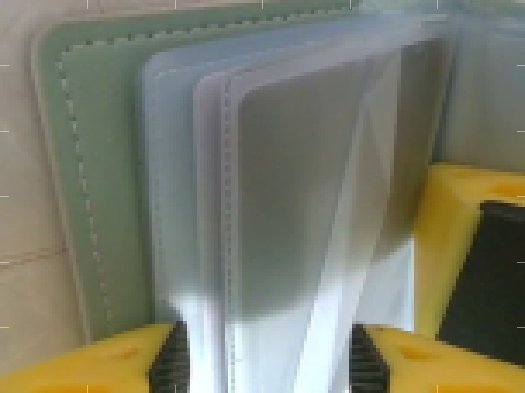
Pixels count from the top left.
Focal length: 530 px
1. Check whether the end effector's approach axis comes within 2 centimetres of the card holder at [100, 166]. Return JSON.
{"estimate": false}
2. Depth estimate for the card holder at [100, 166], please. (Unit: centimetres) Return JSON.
{"estimate_cm": 8}
